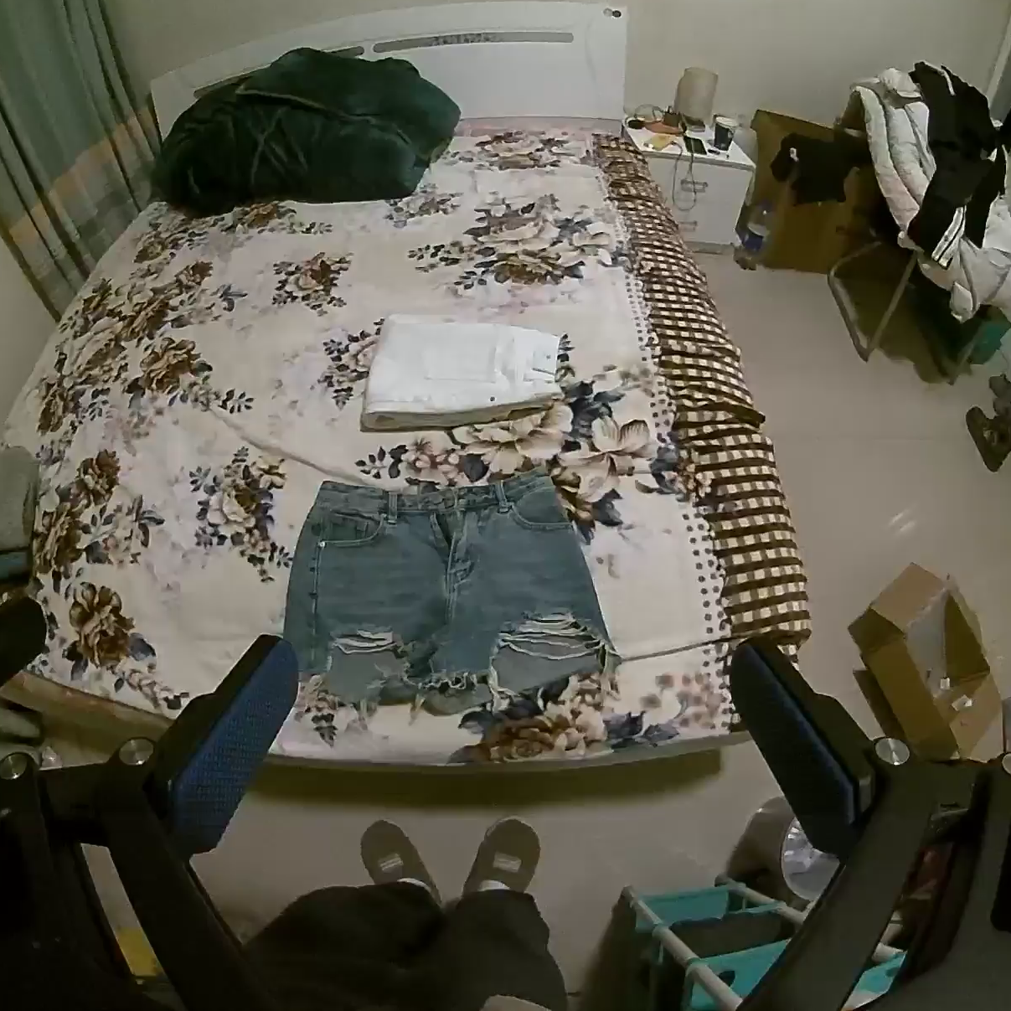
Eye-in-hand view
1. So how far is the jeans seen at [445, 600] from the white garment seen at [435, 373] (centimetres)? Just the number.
38.6
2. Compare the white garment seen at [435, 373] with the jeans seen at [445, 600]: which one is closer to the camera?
jeans
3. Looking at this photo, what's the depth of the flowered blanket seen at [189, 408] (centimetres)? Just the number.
87.2
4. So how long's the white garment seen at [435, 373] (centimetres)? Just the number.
32.2
